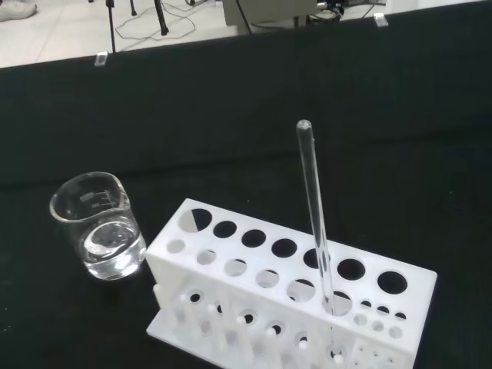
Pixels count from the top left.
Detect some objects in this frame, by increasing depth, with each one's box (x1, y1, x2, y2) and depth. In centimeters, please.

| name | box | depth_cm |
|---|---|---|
| glass stirring rod | [297, 120, 334, 314] | 24.9 |
| white test tube rack | [146, 199, 437, 369] | 37.7 |
| glass beaker | [49, 172, 146, 281] | 50.0 |

